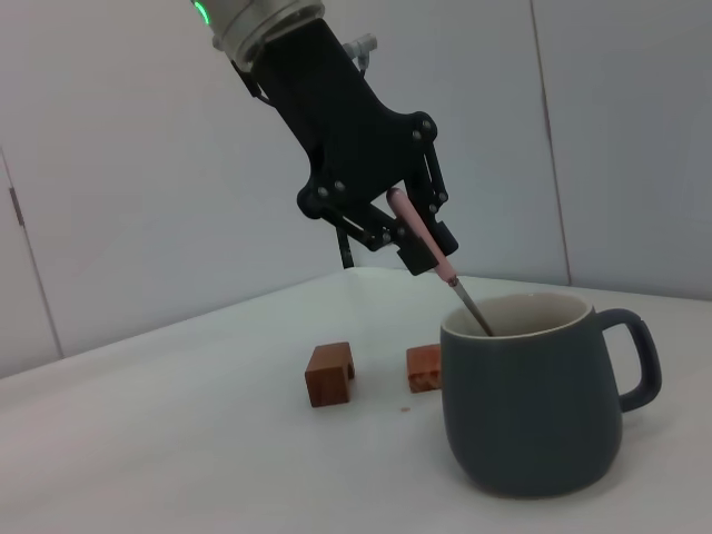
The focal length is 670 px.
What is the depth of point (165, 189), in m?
0.868
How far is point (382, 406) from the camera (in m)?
0.496
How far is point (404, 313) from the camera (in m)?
0.729
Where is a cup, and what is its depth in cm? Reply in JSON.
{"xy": [533, 413], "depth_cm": 33.3}
